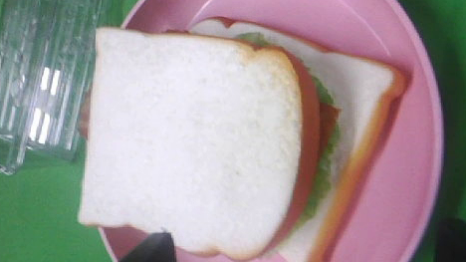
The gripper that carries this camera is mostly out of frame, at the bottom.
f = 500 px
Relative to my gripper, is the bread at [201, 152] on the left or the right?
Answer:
left
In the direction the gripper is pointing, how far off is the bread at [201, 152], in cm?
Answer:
11.6
